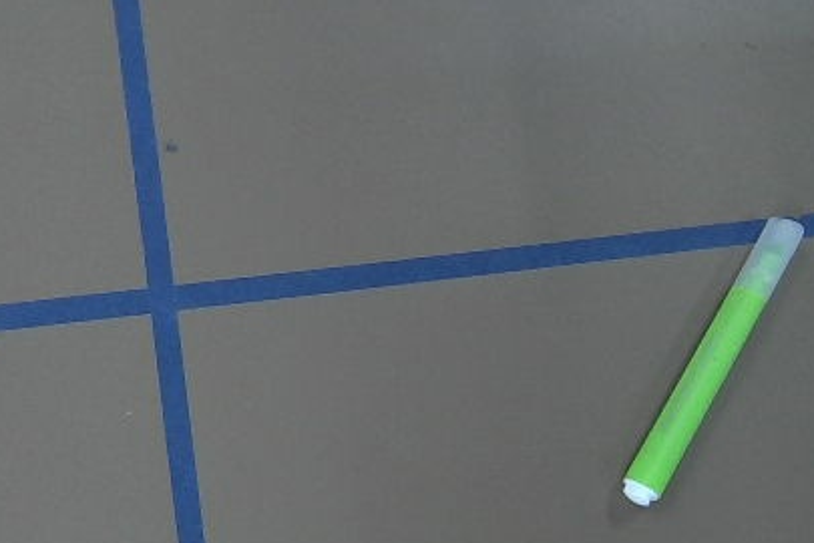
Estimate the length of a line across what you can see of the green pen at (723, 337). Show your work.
Physical span ≈ 13.6 cm
Opposite edges: (633, 502), (788, 220)
Span in pixels = √((788 − 633)² + (502 − 220)²) = 322 px
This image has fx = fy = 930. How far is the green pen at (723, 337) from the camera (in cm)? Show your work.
Distance from the camera = focal length × physical span ÷ span in pixels = 930 × 13.6 ÷ 322 = 39.3 cm
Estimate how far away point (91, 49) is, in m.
0.37
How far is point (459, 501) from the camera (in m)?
0.38
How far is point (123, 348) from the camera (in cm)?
36.5
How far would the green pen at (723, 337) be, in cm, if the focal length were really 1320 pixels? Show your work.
Distance from the camera = focal length × physical span ÷ span in pixels = 1320 × 13.6 ÷ 322 = 55.8 cm
